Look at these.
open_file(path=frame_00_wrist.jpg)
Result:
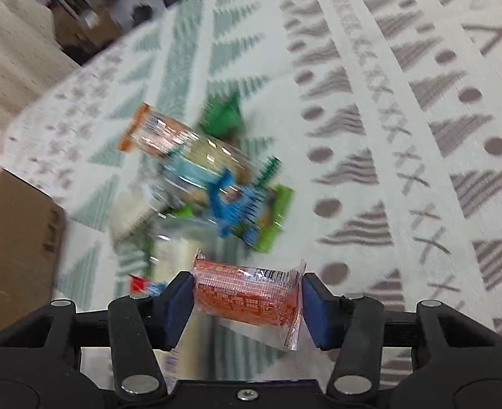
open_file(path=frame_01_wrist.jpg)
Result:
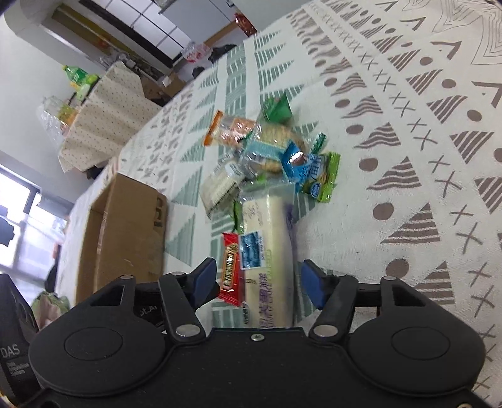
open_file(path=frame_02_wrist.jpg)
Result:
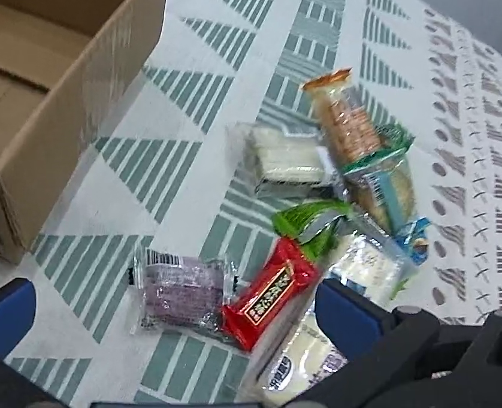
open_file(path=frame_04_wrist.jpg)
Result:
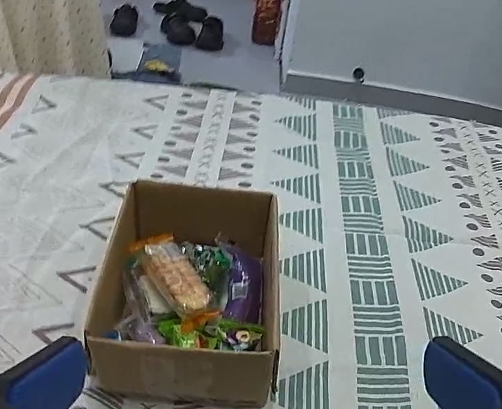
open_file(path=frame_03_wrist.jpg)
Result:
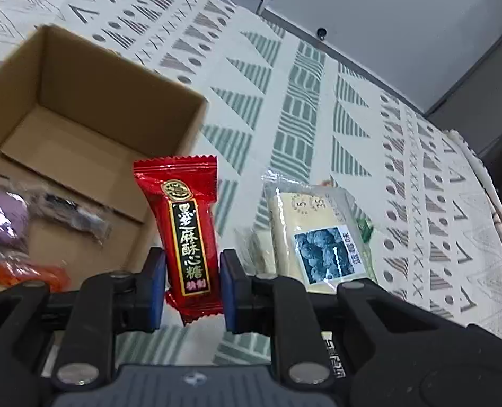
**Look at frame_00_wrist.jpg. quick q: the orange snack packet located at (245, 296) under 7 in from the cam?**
yes

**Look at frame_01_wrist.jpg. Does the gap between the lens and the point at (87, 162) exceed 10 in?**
yes

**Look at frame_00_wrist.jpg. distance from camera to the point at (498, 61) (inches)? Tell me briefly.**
About 8.1 in.

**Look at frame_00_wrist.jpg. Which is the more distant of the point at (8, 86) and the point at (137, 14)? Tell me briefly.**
The point at (137, 14), by depth.

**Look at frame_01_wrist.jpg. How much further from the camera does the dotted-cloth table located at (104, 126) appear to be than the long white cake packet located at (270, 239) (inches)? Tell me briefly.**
Around 24.8 in deeper.

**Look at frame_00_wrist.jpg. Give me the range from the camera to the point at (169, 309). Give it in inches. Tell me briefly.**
Estimated at 4.0 in.

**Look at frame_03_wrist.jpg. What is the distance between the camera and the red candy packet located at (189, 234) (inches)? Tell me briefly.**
About 5.7 in from the camera.

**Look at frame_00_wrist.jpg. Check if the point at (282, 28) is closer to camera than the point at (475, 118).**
no

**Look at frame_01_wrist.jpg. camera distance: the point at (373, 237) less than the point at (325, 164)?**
yes

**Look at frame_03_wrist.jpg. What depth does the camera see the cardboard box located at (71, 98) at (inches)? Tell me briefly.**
About 12.0 in.

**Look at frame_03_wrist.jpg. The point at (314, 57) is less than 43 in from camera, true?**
yes

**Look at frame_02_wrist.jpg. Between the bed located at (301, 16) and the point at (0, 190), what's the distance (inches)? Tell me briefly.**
About 15.3 in, straight-line.

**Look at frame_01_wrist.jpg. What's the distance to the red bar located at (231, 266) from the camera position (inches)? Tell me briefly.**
8.2 in or so.

